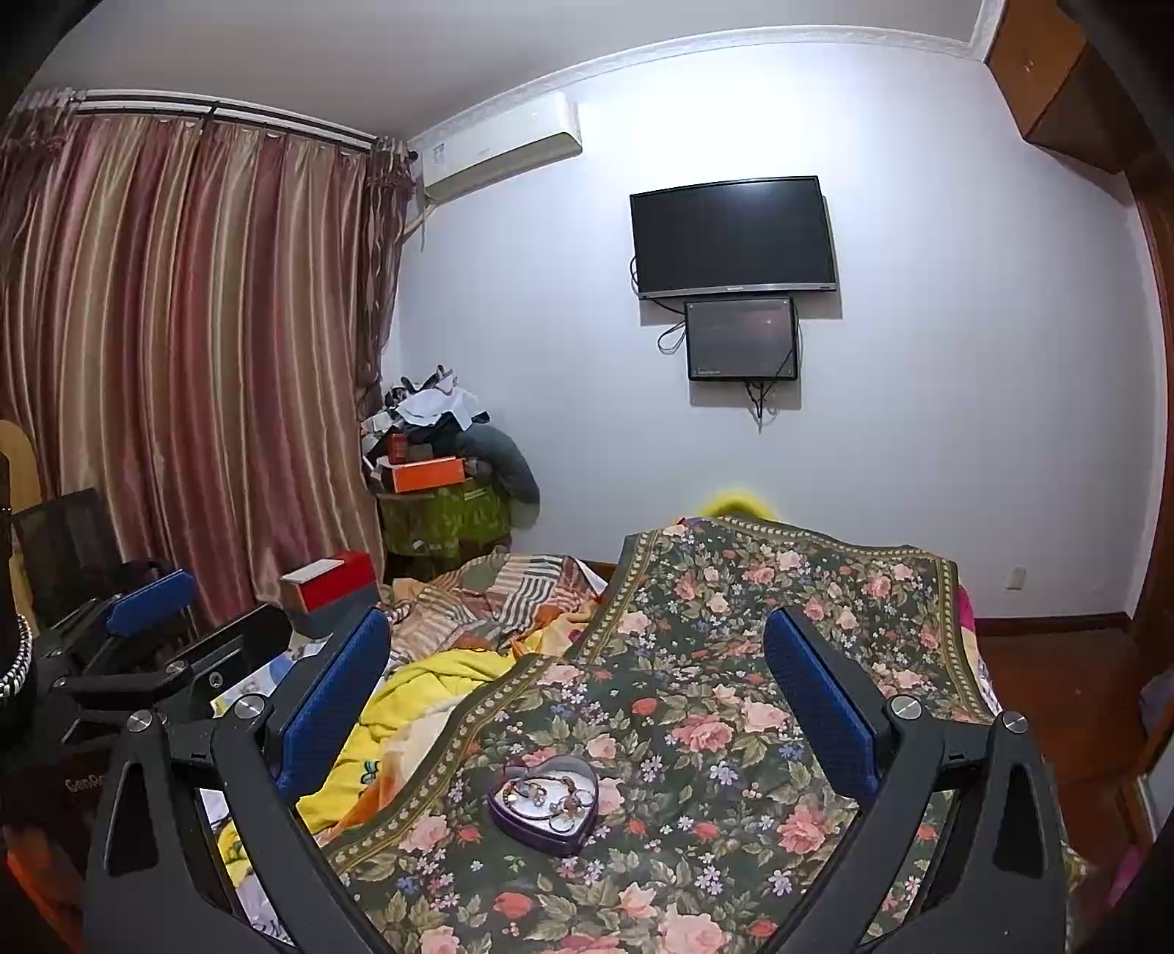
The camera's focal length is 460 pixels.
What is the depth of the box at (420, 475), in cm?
179.5
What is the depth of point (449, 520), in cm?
171.5
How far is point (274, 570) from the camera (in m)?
1.543
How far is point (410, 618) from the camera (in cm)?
102.4
